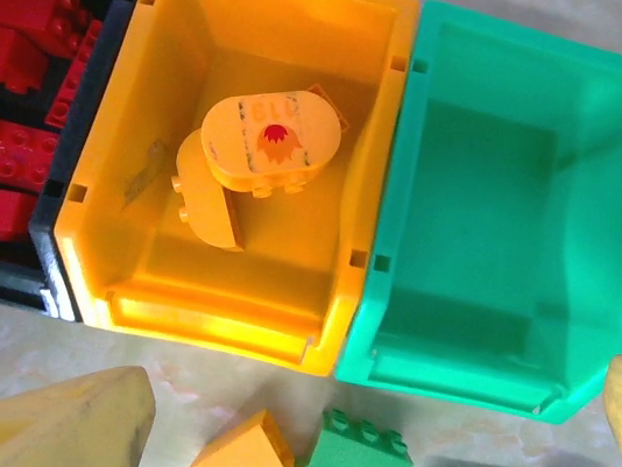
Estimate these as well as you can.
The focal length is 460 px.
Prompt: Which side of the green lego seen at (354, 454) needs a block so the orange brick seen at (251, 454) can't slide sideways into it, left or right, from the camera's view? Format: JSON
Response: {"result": "left"}

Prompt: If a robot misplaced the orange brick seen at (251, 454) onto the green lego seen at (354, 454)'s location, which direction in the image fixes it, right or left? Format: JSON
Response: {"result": "left"}

